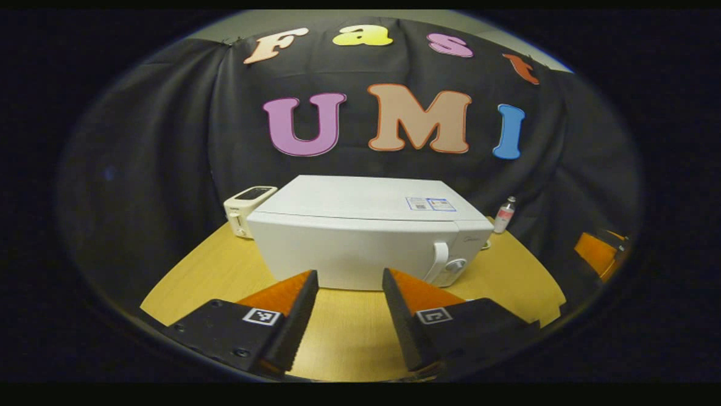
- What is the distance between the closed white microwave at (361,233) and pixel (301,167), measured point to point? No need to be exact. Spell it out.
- Forty-eight centimetres.
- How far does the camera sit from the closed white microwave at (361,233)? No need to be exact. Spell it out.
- Twenty-eight centimetres.
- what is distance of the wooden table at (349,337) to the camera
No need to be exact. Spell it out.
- Twenty-eight centimetres.
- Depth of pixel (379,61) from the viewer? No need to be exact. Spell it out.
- Fifty centimetres.
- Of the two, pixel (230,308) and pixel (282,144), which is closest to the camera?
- Pixel (230,308).
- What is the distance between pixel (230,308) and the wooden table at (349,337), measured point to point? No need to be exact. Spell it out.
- Thirty-one centimetres.
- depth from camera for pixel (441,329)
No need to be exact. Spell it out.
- Seven centimetres.
